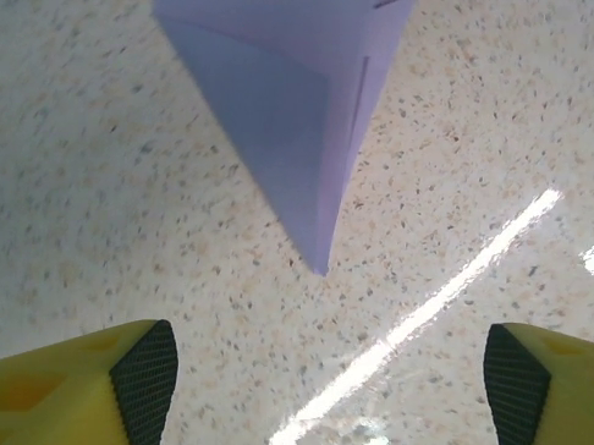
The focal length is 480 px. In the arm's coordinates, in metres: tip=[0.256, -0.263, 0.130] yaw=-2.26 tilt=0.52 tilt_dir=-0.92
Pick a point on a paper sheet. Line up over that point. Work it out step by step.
Paper sheet: at (286, 61)
Where the gripper would land: (296, 255)
Offset right in the picture ≈ -0.004 m
Offset up in the picture ≈ 0.086 m
Picture right, in the arm's axes = (cos(yaw), sin(yaw)) = (cos(-2.26), sin(-2.26)) = (-0.636, -0.772)
Picture up, in the arm's axes = (-sin(yaw), cos(yaw)) = (0.772, -0.636)
Move = offset right * picture right + offset up * picture up = -0.004 * (-0.636, -0.772) + 0.086 * (0.772, -0.636) = (0.069, -0.052) m
Target = tip + move = (0.256, -0.263) + (0.069, -0.052) = (0.325, -0.315) m
Distance to move = sqrt(0.069^2 + (-0.052)^2) = 0.086 m
Already lined up (within 0.02 m)? 0.086 >= 0.02, so no
